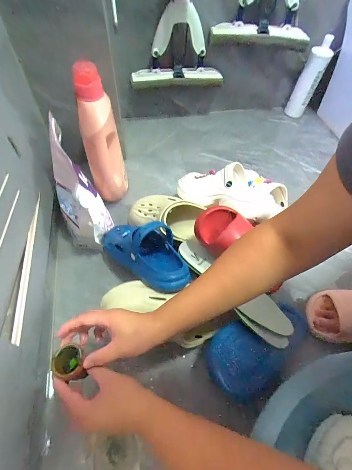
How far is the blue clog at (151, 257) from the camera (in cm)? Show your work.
Edge pixels: (112, 227), (189, 283)
Physical size: about 19.6 cm
Apparent size = sqrt((189 - 112)^2 + (283 - 227)^2) = 95 px
Focal length: about 250 px
Depth = focal length * physical size / apparent size = 250 * 19.6 / 95 = 51.6 cm
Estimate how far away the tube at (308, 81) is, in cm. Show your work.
Edge pixels: (331, 34), (289, 117)
Physical size: about 34.8 cm
Apparent size = sqrt((331 - 289)^2 + (117 - 34)^2) = 93 px
Depth = focal length * physical size / apparent size = 250 * 34.8 / 93 = 93.5 cm
